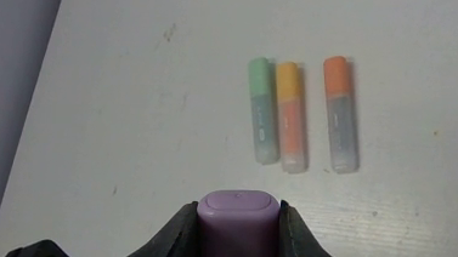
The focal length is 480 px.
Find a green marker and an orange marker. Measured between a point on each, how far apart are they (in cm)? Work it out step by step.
Green marker: at (261, 72), depth ≈ 51.9 cm
Orange marker: at (288, 76), depth ≈ 50.1 cm
Offset in the image plane ≈ 2.9 cm
Depth offset = 51.9 - 50.1 = 1.8 cm
Distance = sqrt(offset in the image plane^2 + depth offset^2) = sqrt(2.9^2 + 1.8^2) = 3.4 cm
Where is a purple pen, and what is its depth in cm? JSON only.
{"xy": [237, 220], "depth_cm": 13.2}
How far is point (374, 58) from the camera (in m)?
0.48
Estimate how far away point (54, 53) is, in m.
0.74
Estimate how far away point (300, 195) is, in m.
0.48
